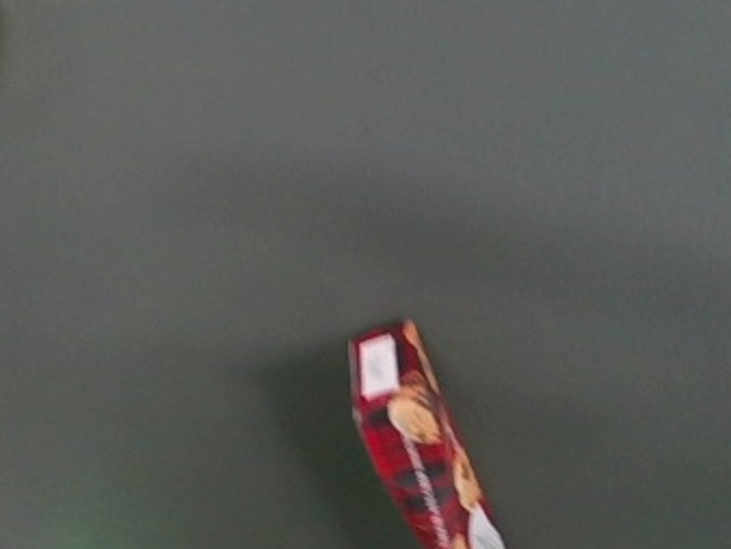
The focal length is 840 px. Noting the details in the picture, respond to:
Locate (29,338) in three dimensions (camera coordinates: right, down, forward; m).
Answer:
(-0.202, 0.038, 0.482)

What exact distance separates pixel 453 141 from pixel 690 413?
9.27 inches

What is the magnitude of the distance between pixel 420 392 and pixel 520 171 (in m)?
0.132

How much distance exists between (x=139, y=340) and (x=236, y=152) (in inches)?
5.06

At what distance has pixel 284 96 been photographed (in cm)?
44.9

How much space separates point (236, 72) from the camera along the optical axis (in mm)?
441

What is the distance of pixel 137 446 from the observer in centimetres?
51.9

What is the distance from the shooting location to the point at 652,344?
0.527 meters

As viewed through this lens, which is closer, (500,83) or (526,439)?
(500,83)

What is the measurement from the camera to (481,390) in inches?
20.88

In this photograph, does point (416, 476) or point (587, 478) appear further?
point (587, 478)

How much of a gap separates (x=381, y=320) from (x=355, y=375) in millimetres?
50

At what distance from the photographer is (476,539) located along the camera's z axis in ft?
1.570

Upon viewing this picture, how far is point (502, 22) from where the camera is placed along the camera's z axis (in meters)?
0.448

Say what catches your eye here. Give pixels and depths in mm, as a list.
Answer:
- red cookie box (435, 487): 447 mm

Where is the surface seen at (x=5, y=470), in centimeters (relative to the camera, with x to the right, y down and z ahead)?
(-23.5, 12.8, 51.6)

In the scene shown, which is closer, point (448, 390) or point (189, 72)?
point (189, 72)

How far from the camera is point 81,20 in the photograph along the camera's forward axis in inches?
16.56
